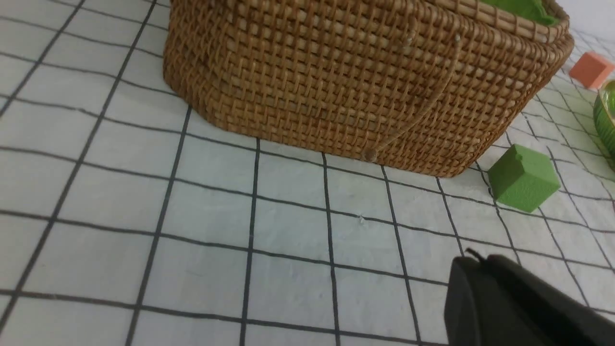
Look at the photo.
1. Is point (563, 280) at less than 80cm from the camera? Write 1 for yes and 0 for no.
1
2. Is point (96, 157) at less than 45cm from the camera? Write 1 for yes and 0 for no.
1
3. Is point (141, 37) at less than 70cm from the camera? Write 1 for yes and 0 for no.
1
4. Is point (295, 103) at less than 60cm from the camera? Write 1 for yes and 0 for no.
1
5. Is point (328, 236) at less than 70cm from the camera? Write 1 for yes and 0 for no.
1
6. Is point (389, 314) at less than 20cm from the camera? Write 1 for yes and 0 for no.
0
